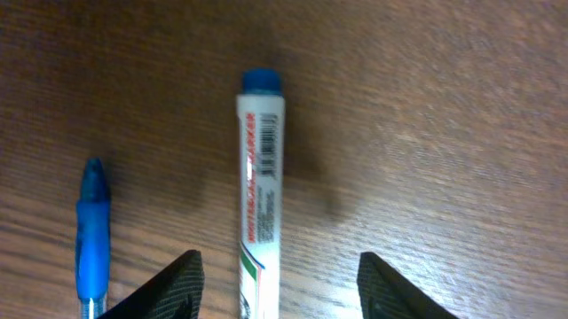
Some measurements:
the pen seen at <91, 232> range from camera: 0.110 m
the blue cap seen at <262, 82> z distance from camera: 0.093 m
